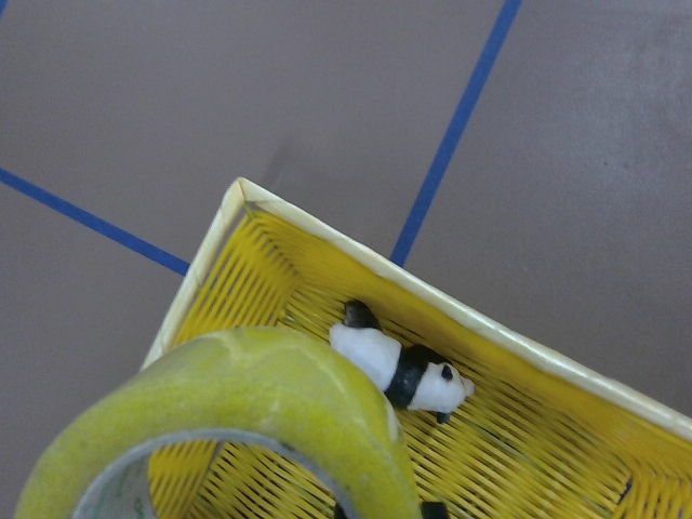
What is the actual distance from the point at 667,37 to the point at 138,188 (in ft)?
1.199

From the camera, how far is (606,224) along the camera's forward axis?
0.295 m

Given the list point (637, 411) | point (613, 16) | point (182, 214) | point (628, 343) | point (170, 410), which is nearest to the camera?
point (170, 410)

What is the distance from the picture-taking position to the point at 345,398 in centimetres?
10.9

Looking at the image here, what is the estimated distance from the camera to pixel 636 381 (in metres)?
0.282

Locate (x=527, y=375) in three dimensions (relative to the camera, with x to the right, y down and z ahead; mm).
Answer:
(92, 60, 253)

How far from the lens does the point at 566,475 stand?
275 mm

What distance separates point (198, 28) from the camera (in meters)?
0.376

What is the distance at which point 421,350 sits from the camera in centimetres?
27.9

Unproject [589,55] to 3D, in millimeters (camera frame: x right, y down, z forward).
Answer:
(151, -125, 308)

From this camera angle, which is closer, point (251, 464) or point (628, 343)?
point (628, 343)

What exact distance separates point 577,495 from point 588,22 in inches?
11.06

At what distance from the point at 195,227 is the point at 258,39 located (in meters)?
0.145

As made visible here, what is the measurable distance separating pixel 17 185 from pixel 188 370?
0.378 m

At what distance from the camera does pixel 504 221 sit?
1.014 ft

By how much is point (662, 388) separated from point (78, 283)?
15.55 inches

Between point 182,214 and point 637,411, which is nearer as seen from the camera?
point 637,411

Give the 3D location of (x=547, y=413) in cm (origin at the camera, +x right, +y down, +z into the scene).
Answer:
(11.4, 8.8, 28.2)

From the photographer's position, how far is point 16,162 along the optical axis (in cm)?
40.2

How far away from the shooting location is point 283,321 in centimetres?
32.5

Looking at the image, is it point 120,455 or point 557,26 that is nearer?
point 120,455

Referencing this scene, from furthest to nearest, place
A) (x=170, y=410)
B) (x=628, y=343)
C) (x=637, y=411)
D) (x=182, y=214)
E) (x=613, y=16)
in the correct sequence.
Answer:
(x=182, y=214) → (x=613, y=16) → (x=628, y=343) → (x=637, y=411) → (x=170, y=410)

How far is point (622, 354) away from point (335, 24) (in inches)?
11.11
